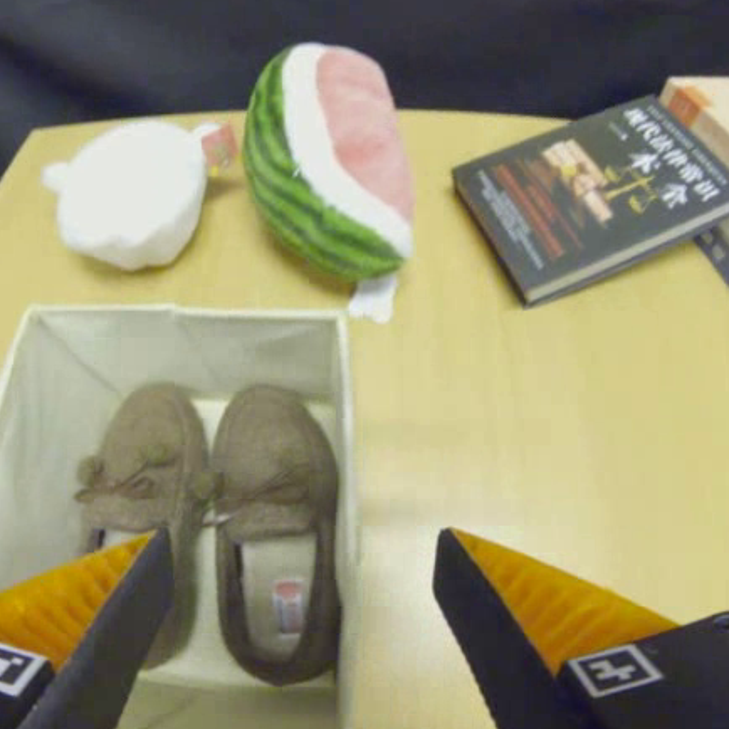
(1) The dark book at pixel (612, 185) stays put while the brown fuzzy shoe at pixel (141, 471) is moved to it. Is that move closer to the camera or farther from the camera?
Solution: farther
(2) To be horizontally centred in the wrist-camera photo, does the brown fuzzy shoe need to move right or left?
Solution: right
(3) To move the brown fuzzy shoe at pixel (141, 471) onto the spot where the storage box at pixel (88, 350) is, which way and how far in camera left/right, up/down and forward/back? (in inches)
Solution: left: 1.7, up: 3.3, forward: 1.0
